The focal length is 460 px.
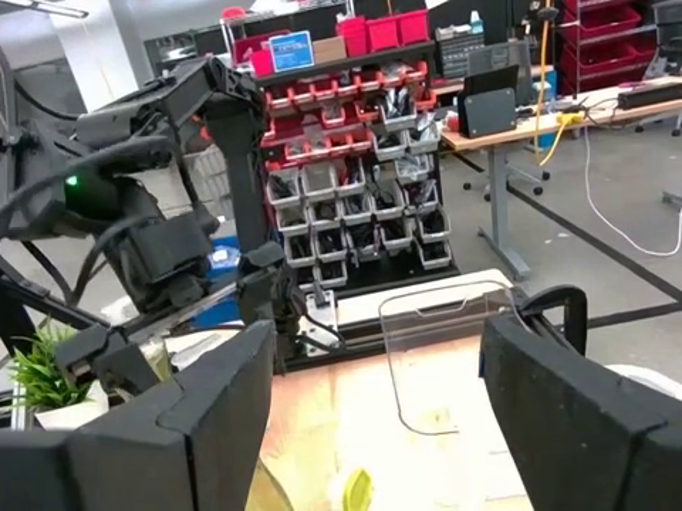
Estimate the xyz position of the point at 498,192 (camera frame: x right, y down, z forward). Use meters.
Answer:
(0.906, -0.366, 2.666)

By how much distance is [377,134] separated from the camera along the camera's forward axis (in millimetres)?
2192

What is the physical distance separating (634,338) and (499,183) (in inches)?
43.60

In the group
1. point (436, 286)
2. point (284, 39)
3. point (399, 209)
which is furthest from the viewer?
point (399, 209)

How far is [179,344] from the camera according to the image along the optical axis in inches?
30.88

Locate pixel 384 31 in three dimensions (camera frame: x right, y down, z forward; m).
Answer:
(0.191, -0.995, 2.031)

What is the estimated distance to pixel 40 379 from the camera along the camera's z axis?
57.4 centimetres

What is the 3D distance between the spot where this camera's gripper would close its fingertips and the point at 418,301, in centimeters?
67.1

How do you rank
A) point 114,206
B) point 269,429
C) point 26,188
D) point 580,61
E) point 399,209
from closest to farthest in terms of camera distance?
point 26,188 → point 114,206 → point 269,429 → point 399,209 → point 580,61

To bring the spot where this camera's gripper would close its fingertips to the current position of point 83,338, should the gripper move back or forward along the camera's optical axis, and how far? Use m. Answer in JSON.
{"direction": "forward", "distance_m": 0.189}

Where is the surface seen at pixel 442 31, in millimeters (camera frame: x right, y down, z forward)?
(1019, -2254, 4610)

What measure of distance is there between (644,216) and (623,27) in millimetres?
2668

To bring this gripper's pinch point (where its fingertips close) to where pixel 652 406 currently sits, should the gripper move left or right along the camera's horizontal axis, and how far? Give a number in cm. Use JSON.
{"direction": "right", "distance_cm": 3.6}

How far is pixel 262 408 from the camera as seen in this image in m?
0.09

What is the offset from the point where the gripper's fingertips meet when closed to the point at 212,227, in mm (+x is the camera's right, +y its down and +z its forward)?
(-99, -39, 212)

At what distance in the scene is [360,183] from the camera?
2247mm

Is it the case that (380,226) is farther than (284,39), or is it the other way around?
(380,226)

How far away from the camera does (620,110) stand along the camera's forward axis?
214.1cm

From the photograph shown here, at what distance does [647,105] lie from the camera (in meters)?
2.16

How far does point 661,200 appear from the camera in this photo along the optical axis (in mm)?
3040

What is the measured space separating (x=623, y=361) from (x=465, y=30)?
3887mm

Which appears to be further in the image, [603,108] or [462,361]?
[603,108]

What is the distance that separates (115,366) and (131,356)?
0.01 meters

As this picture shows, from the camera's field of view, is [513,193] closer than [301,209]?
No

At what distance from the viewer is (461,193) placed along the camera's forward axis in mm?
3839

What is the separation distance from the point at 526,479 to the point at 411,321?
64.0 cm

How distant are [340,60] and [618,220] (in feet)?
6.70
